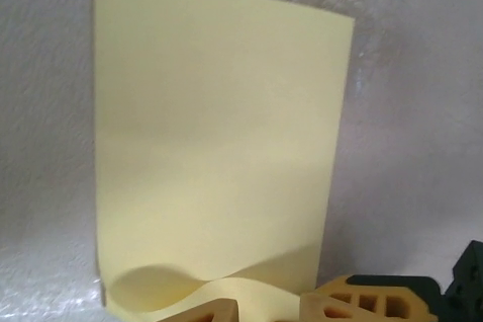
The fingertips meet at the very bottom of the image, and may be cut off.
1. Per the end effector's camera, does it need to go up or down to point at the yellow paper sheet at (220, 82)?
Nudge it up.
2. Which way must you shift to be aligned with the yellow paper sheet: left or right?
I'm going with left.
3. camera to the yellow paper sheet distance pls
Somewhere near 132 mm.
